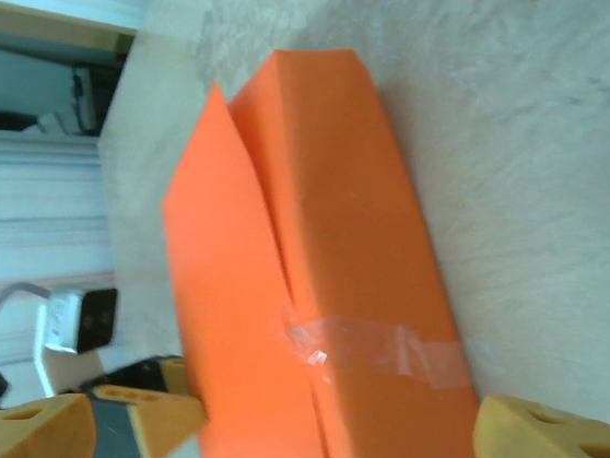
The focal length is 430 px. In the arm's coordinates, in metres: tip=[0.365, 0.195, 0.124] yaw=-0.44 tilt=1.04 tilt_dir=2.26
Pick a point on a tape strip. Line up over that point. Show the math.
Tape strip: at (332, 341)
Where the gripper would land: (546, 340)
Offset right in the picture: about -0.038 m
Offset up in the picture: about 0.001 m
Picture right, in the arm's axes = (cos(yaw), sin(yaw)) = (cos(-0.44), sin(-0.44)) = (0.905, -0.426)
Picture up, in the arm's axes = (-sin(yaw), cos(yaw)) = (0.426, 0.905)
Move = offset right * picture right + offset up * picture up = -0.038 * (0.905, -0.426) + 0.001 * (0.426, 0.905) = (-0.034, 0.017) m
New position = tip + move = (0.365, 0.195) + (-0.034, 0.017) = (0.331, 0.212) m
Distance to move = sqrt((-0.034)^2 + 0.017^2) = 0.038 m
Lined up to begin with (within 0.02 m)? 0.038 >= 0.02, so no
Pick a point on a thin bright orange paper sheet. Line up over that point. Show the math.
Thin bright orange paper sheet: at (328, 374)
Where the gripper would land: (546, 340)
Offset right in the picture: about -0.036 m
Offset up in the picture: about -0.010 m
Picture right, in the arm's axes = (cos(yaw), sin(yaw)) = (cos(-0.44), sin(-0.44)) = (0.905, -0.426)
Picture up, in the arm's axes = (-sin(yaw), cos(yaw)) = (0.426, 0.905)
Move = offset right * picture right + offset up * picture up = -0.036 * (0.905, -0.426) + (-0.010) * (0.426, 0.905) = (-0.037, 0.006) m
New position = tip + move = (0.365, 0.195) + (-0.037, 0.006) = (0.328, 0.201) m
Distance to move = sqrt((-0.037)^2 + 0.006^2) = 0.037 m
Lined up to begin with (within 0.02 m)? 0.037 >= 0.02, so no
